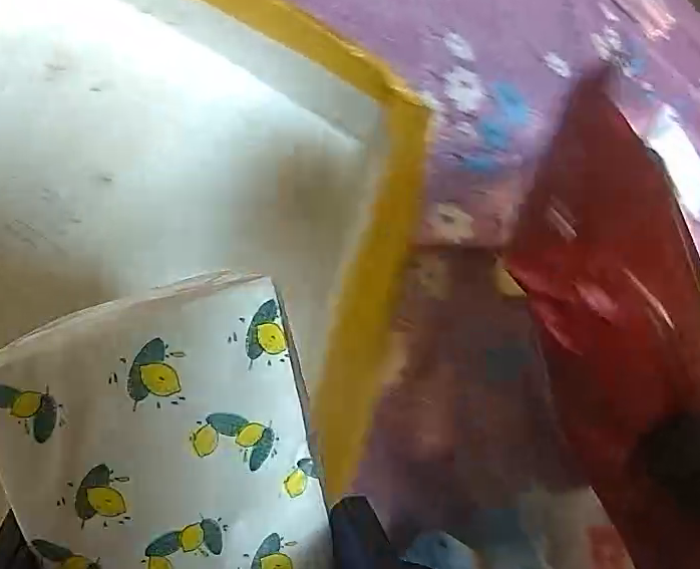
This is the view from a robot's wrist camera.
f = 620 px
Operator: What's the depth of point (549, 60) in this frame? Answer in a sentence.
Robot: Point (549, 60) is at a depth of 381 mm.
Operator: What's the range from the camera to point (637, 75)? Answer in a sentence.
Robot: Point (637, 75) appears at a camera distance of 460 mm.
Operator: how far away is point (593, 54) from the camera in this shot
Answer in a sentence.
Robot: Relative to the camera, point (593, 54) sits at a depth of 425 mm.
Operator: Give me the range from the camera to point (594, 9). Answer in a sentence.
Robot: The image puts point (594, 9) at a depth of 460 mm.
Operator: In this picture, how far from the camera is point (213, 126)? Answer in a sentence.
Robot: Point (213, 126) appears at a camera distance of 231 mm.
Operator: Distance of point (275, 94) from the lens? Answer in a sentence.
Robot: Along the camera's viewing axis, point (275, 94) is 249 mm out.
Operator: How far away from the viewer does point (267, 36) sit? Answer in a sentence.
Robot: Along the camera's viewing axis, point (267, 36) is 230 mm out.
